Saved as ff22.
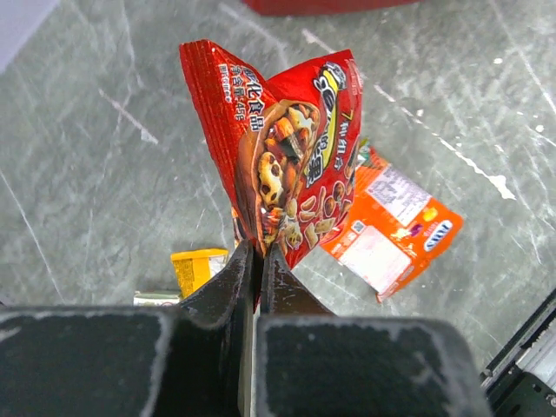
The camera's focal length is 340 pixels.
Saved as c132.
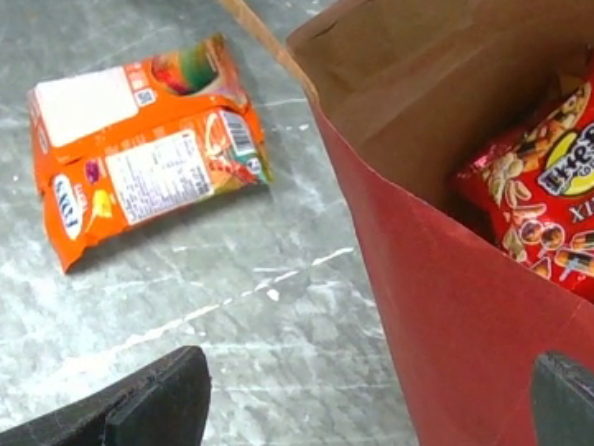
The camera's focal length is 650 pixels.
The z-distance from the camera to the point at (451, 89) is 33.1 cm.
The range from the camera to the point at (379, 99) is 30.6 cm.
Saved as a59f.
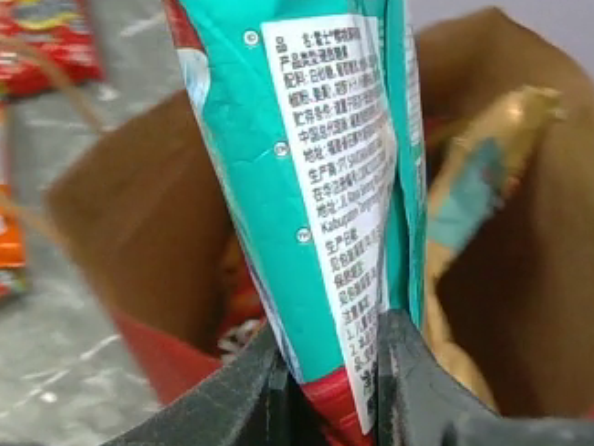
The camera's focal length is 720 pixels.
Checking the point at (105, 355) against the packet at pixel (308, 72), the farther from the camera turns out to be the point at (105, 355).
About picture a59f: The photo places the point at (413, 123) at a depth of 15.6 cm.
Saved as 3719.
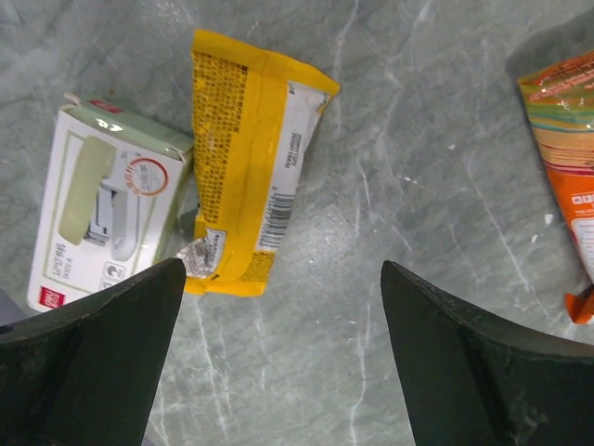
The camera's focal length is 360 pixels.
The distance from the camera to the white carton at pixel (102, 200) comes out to 15.7 cm.
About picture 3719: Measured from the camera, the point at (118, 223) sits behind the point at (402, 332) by 4.4 cm.
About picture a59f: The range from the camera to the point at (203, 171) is 46.4 cm.
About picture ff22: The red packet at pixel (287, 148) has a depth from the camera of 12.7 cm.
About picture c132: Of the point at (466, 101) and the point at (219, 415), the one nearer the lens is the point at (466, 101).
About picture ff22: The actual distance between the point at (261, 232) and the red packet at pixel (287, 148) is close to 3.3 cm.
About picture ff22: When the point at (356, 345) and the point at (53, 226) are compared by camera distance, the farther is the point at (53, 226).
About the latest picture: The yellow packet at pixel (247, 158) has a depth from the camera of 16.0 cm.
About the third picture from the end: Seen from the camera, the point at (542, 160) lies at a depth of 31.3 cm.
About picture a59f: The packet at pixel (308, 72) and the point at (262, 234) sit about 2.5 cm from each other.
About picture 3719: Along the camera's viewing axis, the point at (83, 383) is 8.1 cm out.
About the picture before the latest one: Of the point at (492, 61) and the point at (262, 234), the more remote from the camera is the point at (492, 61).
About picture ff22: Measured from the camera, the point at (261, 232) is 12.8 cm away.
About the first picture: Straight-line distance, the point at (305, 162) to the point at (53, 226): 41.8 cm.
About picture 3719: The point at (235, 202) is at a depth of 16.4 cm.
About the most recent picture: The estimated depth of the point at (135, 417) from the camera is 10.7 cm.
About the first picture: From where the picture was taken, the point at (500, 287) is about 40.1 cm away.
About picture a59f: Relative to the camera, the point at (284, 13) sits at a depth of 10.2 cm.
